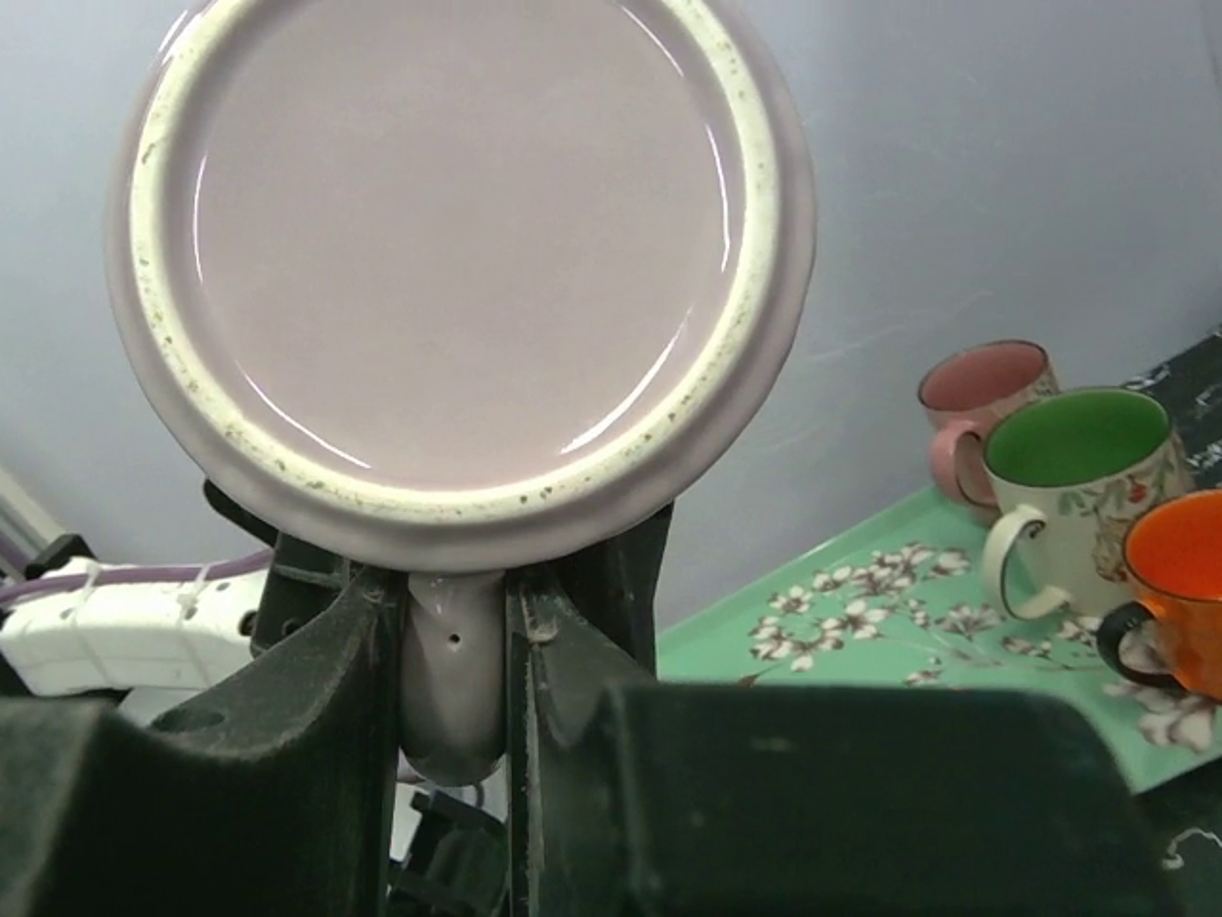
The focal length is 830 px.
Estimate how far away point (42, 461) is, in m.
0.712
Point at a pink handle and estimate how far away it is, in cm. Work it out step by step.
Pixel: (957, 434)
Edges: (949, 423), (965, 504)
Size in the image = √((965 - 949)² + (504 - 423)²) = 83 px
Actual size ≈ 5.7 cm
Distance = focal length · actual size / size in the image = 830 · 5.7 / 83 = 57.0 cm
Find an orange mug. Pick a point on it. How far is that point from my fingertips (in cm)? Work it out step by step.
Where the fingertips would meet: pixel (457, 565), depth ≈ 14.9 cm
Orange mug: pixel (1217, 549), depth ≈ 43.4 cm
Forward = object depth - fingertip depth = 43.4 - 14.9 = 28.5 cm
Right of the fingertips ≈ 38.7 cm
Down from the fingertips ≈ 2.6 cm
Total distance = √(forward² + right² + down²) = √(28.5² + 38.7² + 2.6²) = 48.1 cm
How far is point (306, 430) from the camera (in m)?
0.113
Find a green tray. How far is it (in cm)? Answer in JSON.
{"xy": [867, 616], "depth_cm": 63.2}
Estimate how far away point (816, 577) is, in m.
0.700
